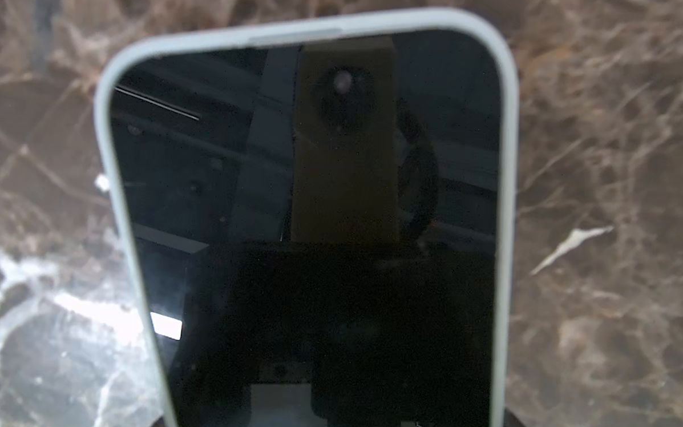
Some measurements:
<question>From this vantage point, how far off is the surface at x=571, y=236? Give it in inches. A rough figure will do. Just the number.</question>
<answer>3</answer>
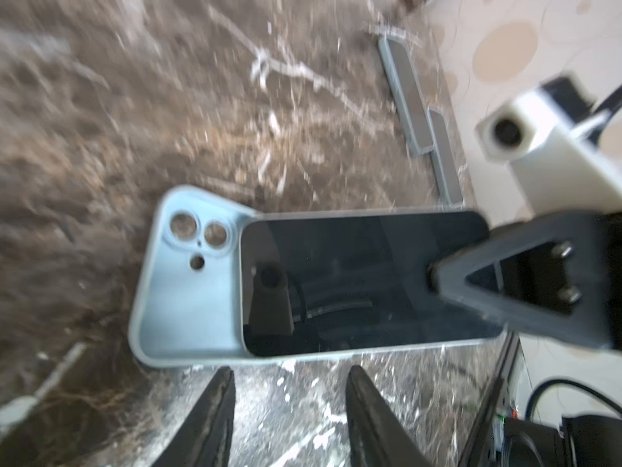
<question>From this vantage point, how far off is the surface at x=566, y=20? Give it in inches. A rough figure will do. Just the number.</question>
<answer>20</answer>
